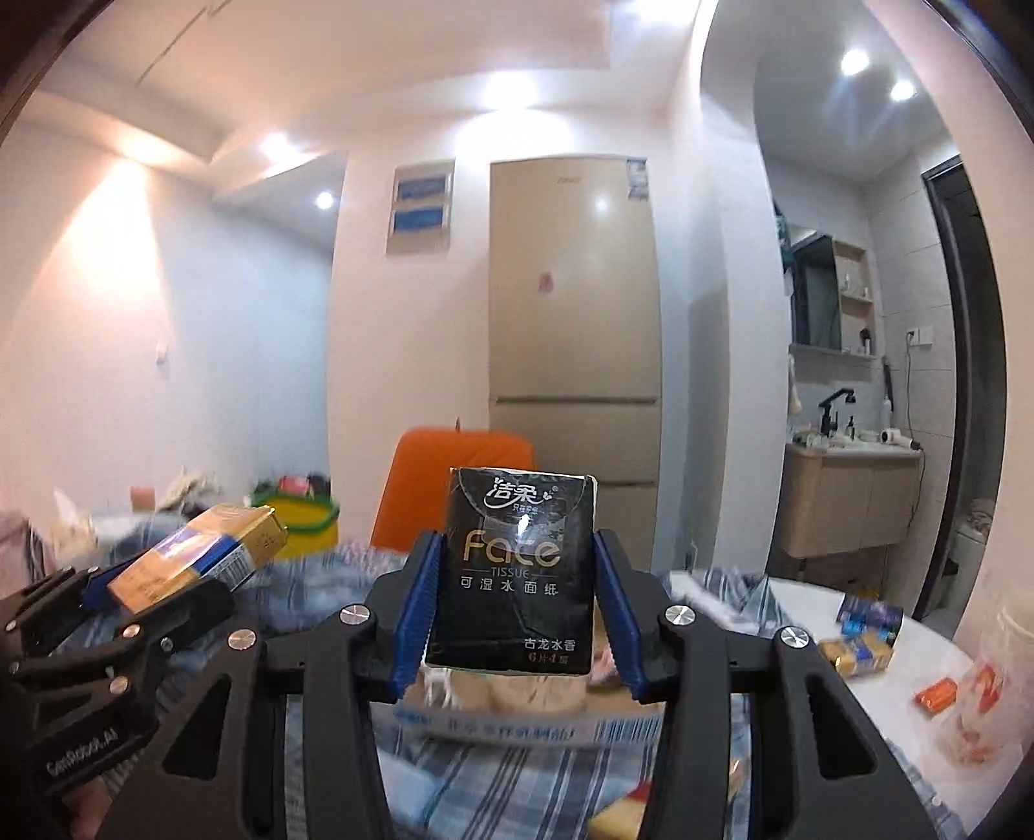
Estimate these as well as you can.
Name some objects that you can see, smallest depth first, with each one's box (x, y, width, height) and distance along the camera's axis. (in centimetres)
yellow plastic bin: [251, 492, 89, 68], 54.3 cm
orange chair: [371, 428, 164, 124], 83.3 cm
beige refrigerator: [489, 156, 172, 413], 113.3 cm

